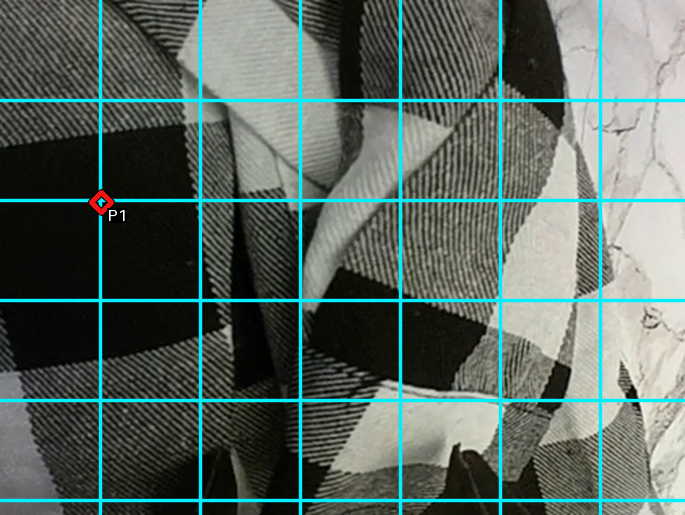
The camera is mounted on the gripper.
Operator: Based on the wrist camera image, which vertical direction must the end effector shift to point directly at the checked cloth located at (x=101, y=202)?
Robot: up
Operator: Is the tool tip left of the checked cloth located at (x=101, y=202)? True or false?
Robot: False
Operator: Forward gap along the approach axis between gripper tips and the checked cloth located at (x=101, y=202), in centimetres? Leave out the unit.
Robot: 1.2
